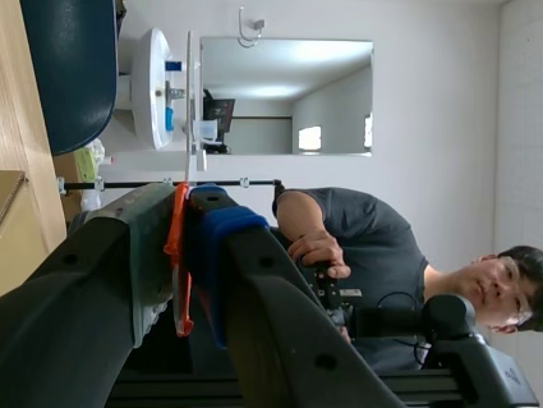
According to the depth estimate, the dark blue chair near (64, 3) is 0.50 meters from the camera.
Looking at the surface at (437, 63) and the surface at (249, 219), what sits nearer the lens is the surface at (249, 219).
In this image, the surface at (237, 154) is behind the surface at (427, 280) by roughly 1.66 meters.
